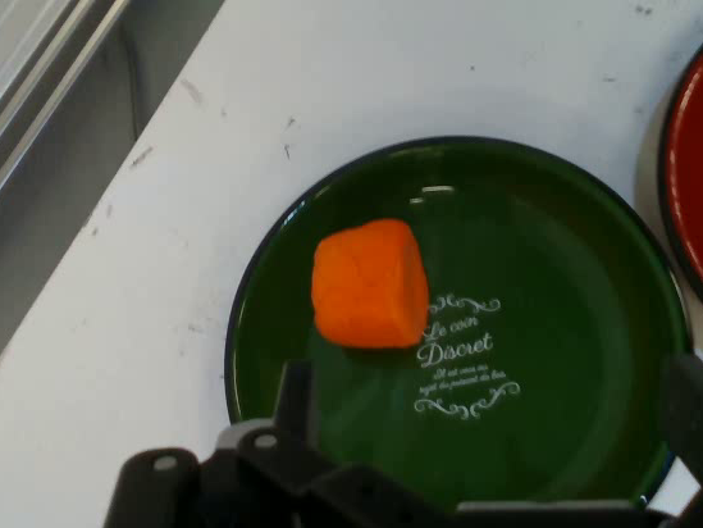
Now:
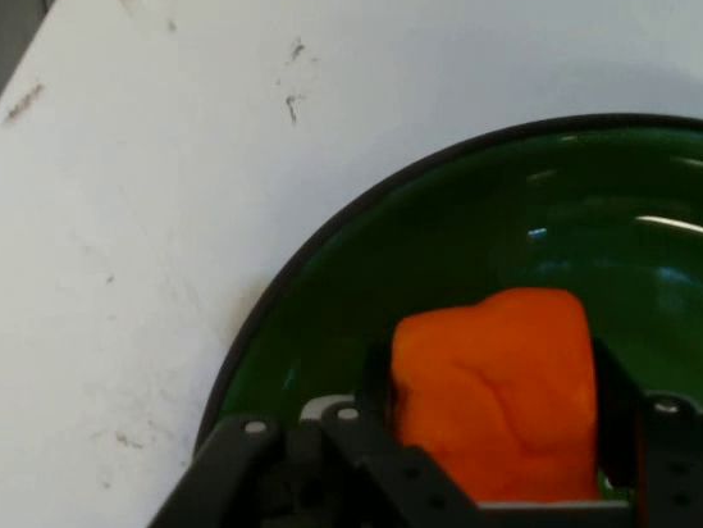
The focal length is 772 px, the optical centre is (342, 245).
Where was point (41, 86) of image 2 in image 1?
[150, 147]
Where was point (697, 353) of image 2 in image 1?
[495, 259]
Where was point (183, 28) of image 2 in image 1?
[229, 114]
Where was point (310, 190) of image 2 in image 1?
[296, 192]
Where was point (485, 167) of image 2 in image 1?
[381, 166]
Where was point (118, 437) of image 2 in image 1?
[188, 328]
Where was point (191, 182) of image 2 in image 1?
[232, 192]
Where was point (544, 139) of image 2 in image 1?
[409, 150]
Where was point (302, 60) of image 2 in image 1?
[293, 127]
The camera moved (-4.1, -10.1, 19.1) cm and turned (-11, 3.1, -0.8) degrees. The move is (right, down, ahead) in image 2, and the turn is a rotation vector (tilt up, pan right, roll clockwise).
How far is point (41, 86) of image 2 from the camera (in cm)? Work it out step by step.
Match in image 1: (150, 147)
Lens distortion: small
Without the rotation = (150, 147) rotated by (11, -3.1, 0.8) degrees = (98, -15)
Parallax in y = -15 - 86 = -101 px
Pixels from centre = -15 - 245 = -260 px
Depth = (focal length × move down - pixels from centre × move ahead) / parallax = (772 × (-10.1) - (-260) × 19.1) / (-101) = (-7797.2 - (-4966)) / (-101) = -2831.2 / (-101) = 28.0 cm
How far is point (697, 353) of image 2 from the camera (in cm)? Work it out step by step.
Match in image 1: (495, 259)
Lens distortion: small
Without the rotation = (495, 259) rotated by (11, -3.1, 0.8) degrees = (455, 112)
Parallax in x = 455 - 697 = -242 px
Pixels from centre = 455 - 342 = 113 px
Depth = (focal length × move right - pixels from centre × move ahead) / parallax = (772 × (-4.1) - 113 × 19.1) / (-242) = (-3165.2 - 2158.3) / (-242) = -5323.5 / (-242) = 22.0 cm
